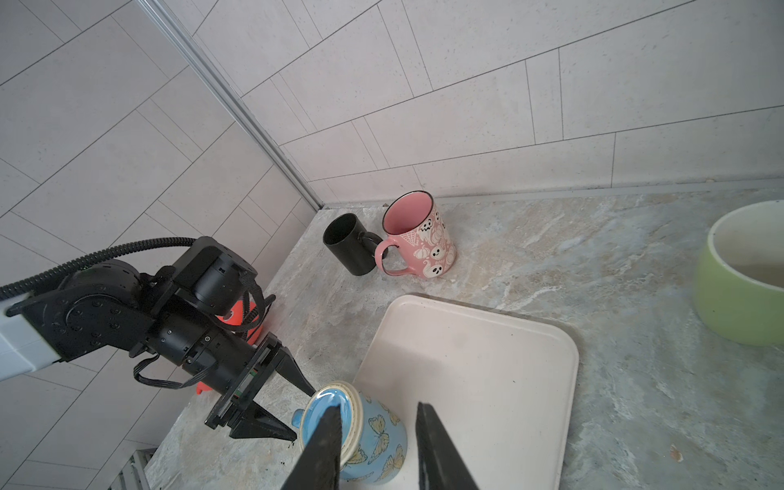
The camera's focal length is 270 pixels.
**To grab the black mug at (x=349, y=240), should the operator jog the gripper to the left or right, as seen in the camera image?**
left

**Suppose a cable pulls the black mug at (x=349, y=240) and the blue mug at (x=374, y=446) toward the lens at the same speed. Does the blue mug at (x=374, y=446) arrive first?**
yes

